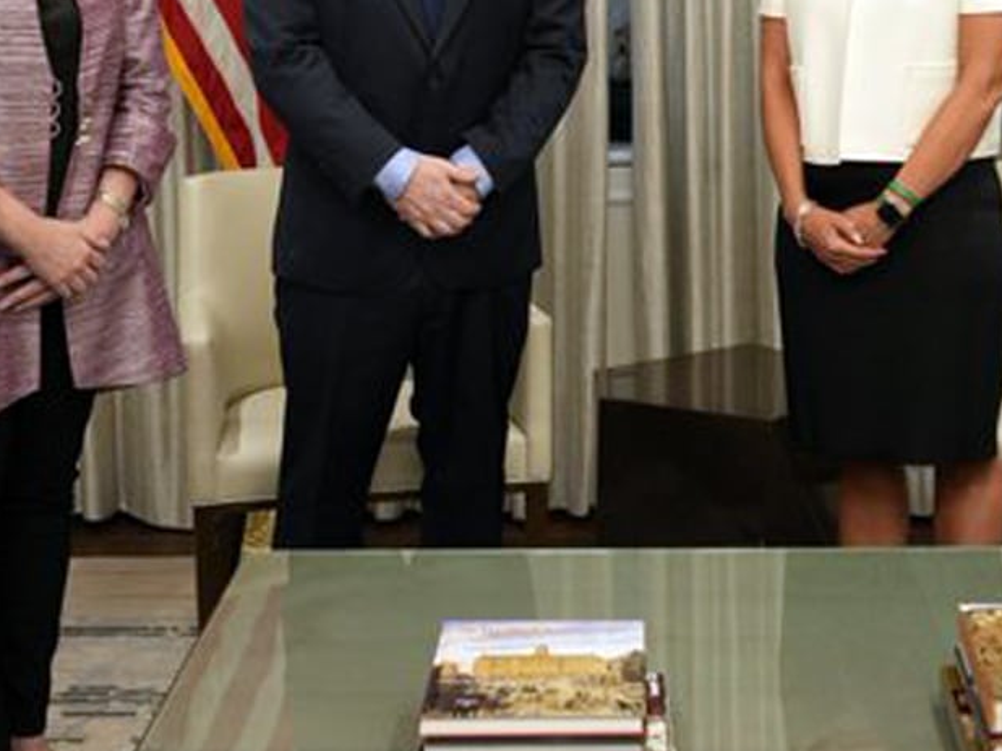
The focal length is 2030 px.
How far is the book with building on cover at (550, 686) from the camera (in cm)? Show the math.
Endpoints: (426, 680), (654, 676)
True size ≈ 21.5 cm
Size in the image = √((654 − 426)² + (680 − 676)²) = 228 px
Distance = focal length × true size / size in the image = 2030 × 21.5 / 228 = 191.4 cm
